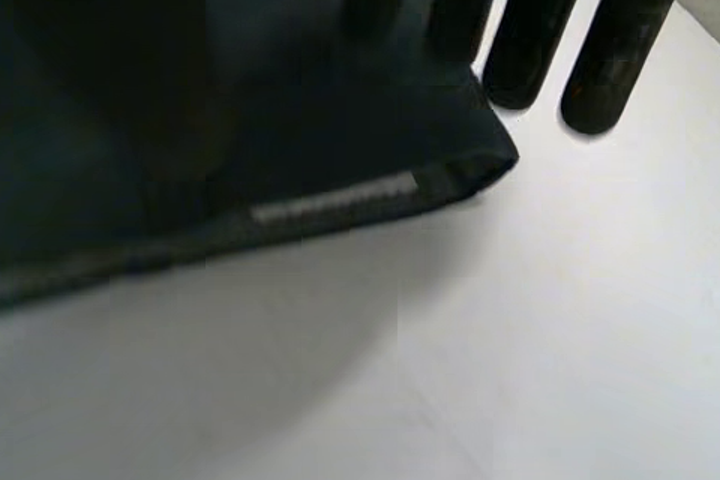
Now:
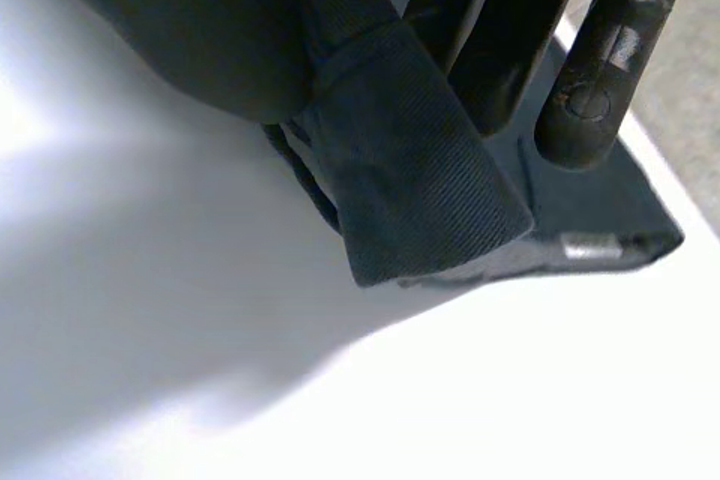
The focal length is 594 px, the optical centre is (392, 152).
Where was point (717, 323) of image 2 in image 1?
[718, 114]
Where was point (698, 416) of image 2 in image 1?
[691, 189]
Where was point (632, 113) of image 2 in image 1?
out of view
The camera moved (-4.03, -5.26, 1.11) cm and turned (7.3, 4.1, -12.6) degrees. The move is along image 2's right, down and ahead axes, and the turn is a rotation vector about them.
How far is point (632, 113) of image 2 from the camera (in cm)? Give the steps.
In image 1: out of view, so can't triangulate
Depth ≈ 63.9 cm
